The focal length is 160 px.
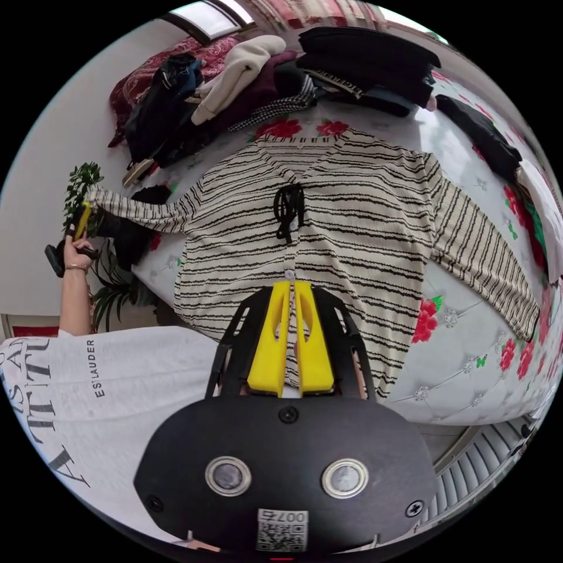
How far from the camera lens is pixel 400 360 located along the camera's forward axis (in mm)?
153

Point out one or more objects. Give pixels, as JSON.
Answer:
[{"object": "black garment", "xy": [481, 138]}, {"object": "black tie", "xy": [289, 210]}, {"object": "potted plant", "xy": [81, 182]}]
